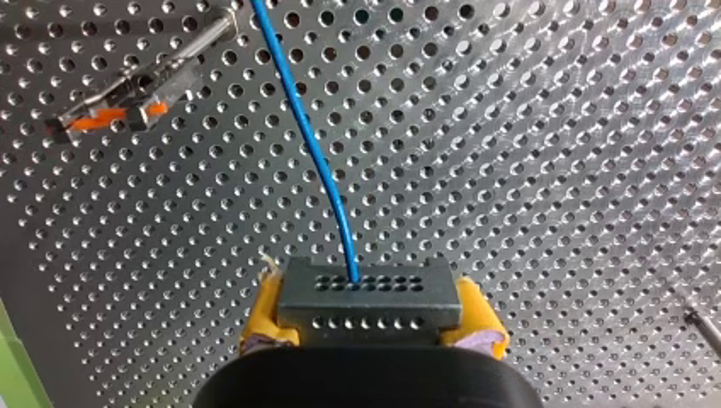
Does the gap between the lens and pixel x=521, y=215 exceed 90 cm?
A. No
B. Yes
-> A
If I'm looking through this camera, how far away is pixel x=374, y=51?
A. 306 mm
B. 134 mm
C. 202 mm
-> A
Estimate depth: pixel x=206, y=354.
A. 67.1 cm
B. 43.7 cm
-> B
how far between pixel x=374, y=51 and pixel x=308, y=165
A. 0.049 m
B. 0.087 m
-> B
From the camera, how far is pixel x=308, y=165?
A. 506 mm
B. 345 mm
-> B
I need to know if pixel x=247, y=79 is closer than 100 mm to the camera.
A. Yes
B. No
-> B
